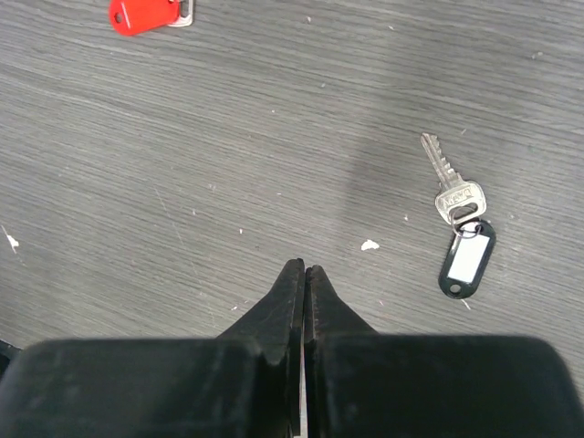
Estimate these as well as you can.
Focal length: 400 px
Input: If the red key seen at (136, 20) and the black tag seen at (469, 253) swapped places, which one would move leftward in the picture, the black tag seen at (469, 253) or the red key seen at (136, 20)?
A. the black tag
B. the red key
Output: A. the black tag
Input: If someone at the camera is told to take the rightmost of the two, which do they pick, the red key seen at (136, 20) or the silver key seen at (461, 195)?
A. the red key
B. the silver key
Output: B. the silver key
Input: To grab the silver key seen at (461, 195), should the gripper move toward the right or left side of the image?
A. left
B. right
Output: B. right
Input: Using screen coordinates where y increases downward, is the dy needed to move a cursor from the silver key seen at (461, 195) to the red key seen at (136, 20) positive or negative?
A. negative
B. positive
Output: A. negative
